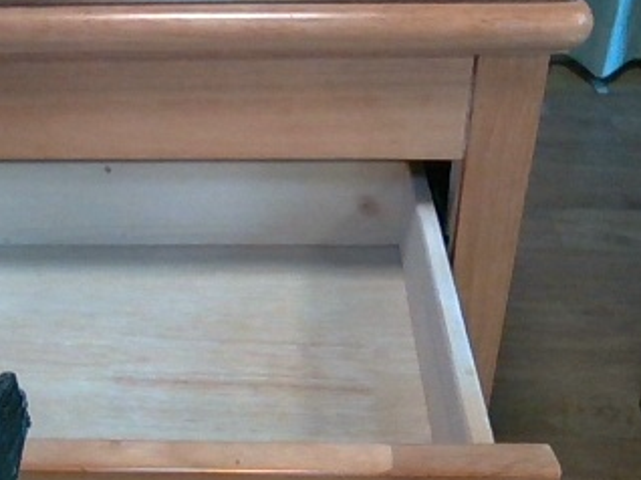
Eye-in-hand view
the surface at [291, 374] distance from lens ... 45.5 cm
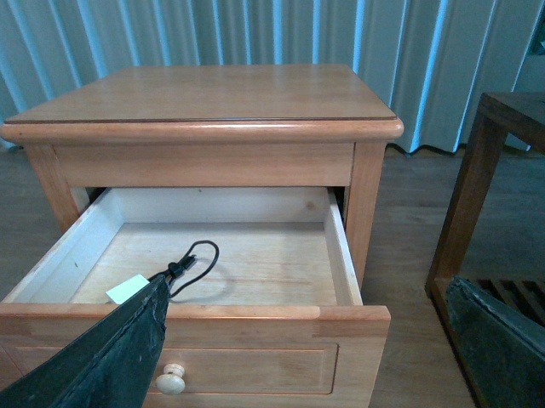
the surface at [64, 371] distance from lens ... 6.2 cm
